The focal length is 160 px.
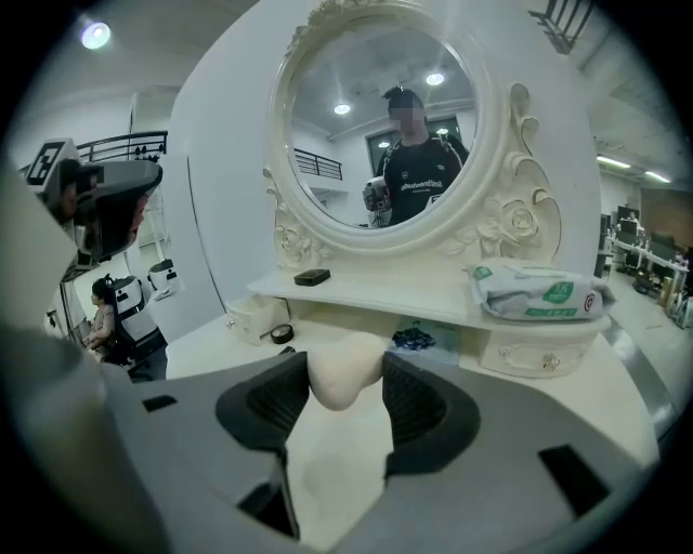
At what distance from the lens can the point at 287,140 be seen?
365 mm

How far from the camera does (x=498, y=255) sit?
20.5cm

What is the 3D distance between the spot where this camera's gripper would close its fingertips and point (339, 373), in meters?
0.016

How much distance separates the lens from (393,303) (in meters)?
0.230

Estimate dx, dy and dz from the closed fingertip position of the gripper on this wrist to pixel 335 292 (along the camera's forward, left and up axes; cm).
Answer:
(19.5, 1.3, 2.1)

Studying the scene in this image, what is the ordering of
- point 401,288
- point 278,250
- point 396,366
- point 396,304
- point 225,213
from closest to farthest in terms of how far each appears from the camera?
point 396,366 < point 396,304 < point 401,288 < point 278,250 < point 225,213

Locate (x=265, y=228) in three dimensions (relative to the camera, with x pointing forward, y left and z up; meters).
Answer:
(0.556, 0.296, 0.171)

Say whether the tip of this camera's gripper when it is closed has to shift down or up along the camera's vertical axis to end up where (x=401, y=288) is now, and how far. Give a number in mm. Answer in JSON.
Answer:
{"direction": "up", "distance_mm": 30}

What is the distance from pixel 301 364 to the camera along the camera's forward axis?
0.095m

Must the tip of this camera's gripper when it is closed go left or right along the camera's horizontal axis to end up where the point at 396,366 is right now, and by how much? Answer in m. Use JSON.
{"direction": "right", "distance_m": 0.037}

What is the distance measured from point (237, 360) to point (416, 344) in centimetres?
34.2

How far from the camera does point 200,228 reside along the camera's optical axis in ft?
3.408

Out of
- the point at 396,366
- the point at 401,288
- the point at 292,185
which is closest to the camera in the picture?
the point at 396,366

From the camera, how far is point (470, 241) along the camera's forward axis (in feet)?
0.754

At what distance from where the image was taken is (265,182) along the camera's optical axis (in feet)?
1.379

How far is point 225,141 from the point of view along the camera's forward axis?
522 mm

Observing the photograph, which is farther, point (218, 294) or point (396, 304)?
point (218, 294)

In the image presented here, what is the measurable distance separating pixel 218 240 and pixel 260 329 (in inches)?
35.49

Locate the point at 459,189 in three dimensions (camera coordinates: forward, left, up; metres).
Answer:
(0.209, -0.177, 0.134)

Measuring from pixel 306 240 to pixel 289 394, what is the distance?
385mm

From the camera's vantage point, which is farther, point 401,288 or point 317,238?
point 317,238

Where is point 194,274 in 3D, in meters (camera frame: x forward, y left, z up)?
(1.101, 1.294, 0.008)

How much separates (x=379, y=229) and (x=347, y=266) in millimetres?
122

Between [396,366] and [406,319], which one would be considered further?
[406,319]

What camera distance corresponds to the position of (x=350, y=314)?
0.392 metres

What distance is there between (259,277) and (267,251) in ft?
0.591

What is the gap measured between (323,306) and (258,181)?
487 mm
